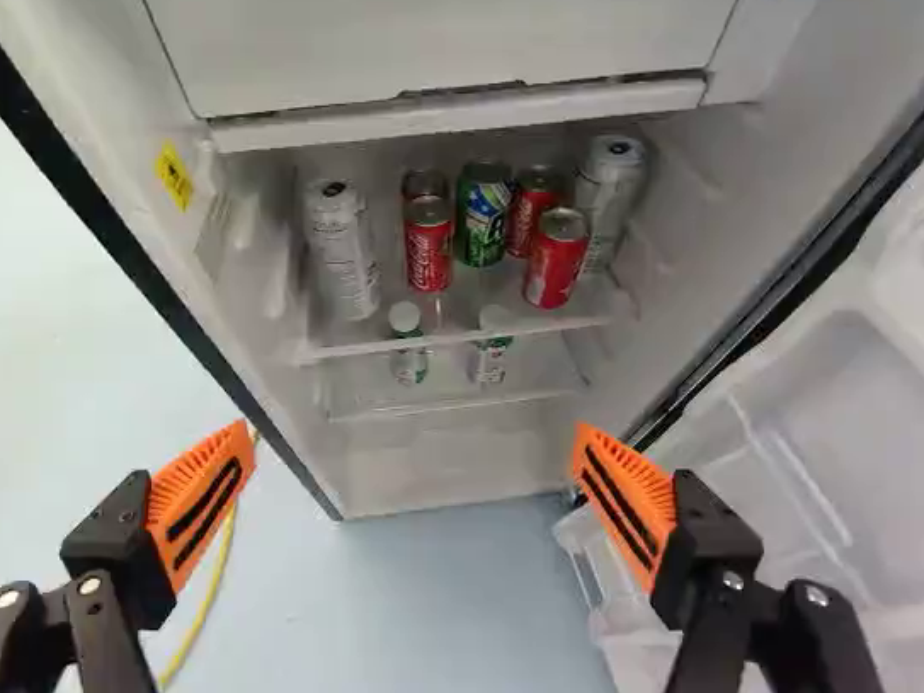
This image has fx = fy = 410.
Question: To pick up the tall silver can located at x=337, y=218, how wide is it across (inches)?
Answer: 2.4in.

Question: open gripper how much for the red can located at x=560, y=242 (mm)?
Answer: 52mm.

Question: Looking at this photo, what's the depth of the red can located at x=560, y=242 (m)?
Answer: 0.403m.

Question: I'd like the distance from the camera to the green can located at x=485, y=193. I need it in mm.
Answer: 434mm.

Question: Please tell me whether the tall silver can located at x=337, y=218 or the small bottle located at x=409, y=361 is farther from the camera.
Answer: The small bottle.

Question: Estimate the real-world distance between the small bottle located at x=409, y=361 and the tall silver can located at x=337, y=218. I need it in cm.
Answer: 25.7cm.

